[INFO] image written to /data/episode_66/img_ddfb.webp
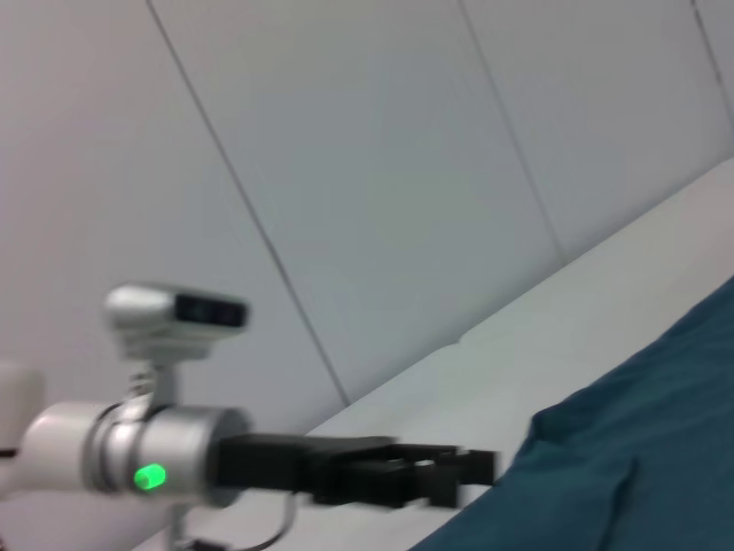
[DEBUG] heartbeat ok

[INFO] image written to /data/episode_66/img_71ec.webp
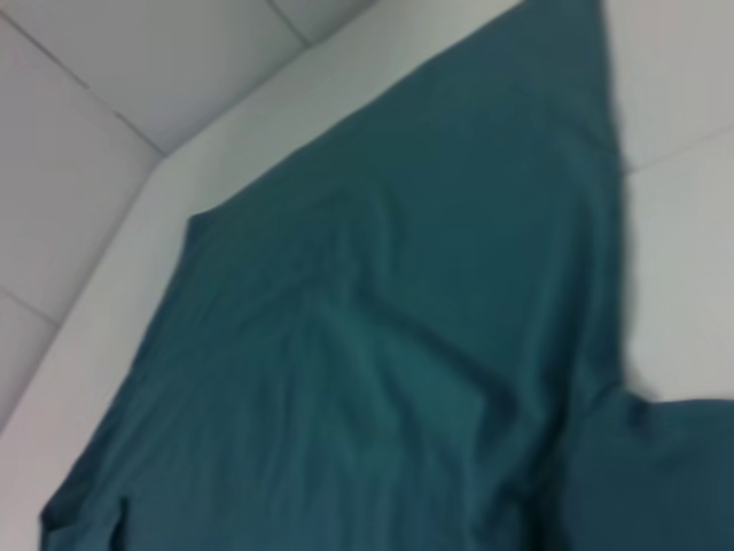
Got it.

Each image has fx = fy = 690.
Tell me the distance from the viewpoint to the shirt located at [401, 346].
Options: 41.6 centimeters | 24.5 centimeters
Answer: 41.6 centimeters
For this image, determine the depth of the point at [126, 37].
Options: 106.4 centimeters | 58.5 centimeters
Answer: 106.4 centimeters
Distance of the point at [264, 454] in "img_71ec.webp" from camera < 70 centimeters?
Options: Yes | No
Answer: Yes
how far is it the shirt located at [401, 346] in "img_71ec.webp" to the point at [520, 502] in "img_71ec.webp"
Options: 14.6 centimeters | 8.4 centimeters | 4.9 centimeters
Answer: 14.6 centimeters
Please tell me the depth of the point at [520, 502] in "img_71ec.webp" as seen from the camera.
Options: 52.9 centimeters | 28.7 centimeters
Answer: 28.7 centimeters
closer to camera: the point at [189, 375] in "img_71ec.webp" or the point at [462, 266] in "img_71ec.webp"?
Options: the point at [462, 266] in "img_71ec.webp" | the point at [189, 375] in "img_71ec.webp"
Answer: the point at [462, 266] in "img_71ec.webp"
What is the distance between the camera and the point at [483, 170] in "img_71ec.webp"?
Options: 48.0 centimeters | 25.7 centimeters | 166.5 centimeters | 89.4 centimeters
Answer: 48.0 centimeters
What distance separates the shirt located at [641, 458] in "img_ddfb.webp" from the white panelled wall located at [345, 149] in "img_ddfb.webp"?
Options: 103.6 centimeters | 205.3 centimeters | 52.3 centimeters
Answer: 52.3 centimeters
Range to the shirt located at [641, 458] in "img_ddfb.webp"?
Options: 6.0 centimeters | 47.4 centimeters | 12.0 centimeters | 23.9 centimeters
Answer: 47.4 centimeters
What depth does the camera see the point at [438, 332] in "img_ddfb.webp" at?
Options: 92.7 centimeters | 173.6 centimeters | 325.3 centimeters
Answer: 92.7 centimeters
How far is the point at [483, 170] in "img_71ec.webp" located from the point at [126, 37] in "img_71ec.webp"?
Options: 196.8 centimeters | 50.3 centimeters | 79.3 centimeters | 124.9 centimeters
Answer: 79.3 centimeters
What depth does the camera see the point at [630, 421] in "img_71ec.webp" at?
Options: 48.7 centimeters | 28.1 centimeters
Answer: 28.1 centimeters
